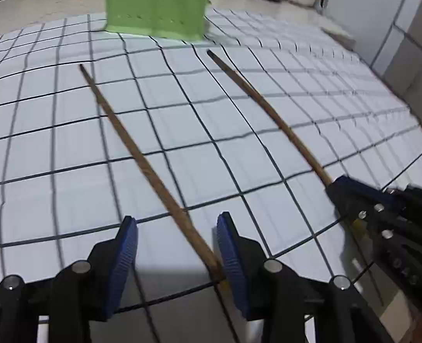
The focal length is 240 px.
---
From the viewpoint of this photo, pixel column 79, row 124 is 16.2 cm away.
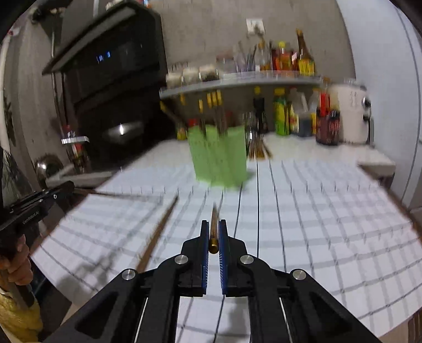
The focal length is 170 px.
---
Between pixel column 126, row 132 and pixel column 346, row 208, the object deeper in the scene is pixel column 126, row 132.
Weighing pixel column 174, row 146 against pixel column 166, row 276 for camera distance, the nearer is pixel column 166, row 276.
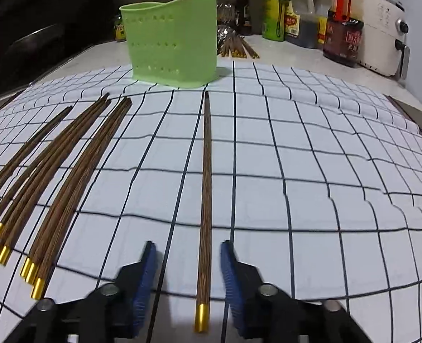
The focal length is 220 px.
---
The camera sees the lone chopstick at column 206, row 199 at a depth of 15.8 cm.
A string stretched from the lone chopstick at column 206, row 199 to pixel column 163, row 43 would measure 23.5 cm.
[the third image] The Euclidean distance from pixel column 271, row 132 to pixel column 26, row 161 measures 28.2 cm.
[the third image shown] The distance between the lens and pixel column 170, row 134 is 21.6 cm.
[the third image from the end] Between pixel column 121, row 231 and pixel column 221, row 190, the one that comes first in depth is pixel column 121, row 231.
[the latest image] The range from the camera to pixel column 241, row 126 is 22.7 cm.
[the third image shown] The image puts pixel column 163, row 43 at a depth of 26.5 cm.
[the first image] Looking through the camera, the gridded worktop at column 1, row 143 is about 13.3 cm away.
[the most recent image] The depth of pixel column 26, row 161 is 19.4 cm.
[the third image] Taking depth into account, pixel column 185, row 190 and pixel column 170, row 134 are 7.6 cm apart.
